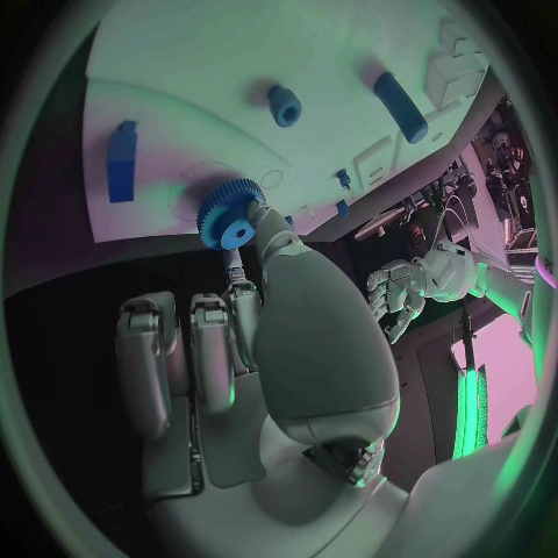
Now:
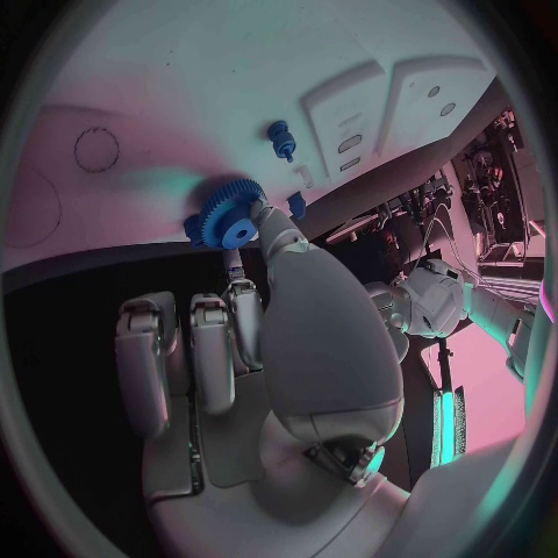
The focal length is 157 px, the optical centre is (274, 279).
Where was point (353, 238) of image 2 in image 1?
[381, 233]
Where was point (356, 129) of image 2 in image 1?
[379, 166]
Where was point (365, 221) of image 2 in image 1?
[392, 215]
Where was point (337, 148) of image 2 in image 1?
[369, 175]
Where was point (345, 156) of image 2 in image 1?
[373, 178]
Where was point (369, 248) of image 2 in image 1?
[397, 242]
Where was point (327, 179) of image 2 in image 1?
[362, 191]
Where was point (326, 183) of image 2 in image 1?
[361, 193]
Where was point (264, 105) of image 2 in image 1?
[338, 164]
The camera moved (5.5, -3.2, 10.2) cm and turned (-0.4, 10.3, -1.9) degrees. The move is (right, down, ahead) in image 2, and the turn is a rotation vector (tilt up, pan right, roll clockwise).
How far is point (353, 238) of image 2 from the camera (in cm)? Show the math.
Match in image 1: (381, 233)
Lens distortion: too large to triangulate
Depth ≈ 191.9 cm
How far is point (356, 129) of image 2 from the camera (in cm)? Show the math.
Match in image 1: (379, 166)
Lens distortion: too large to triangulate
Depth ≈ 9.1 cm
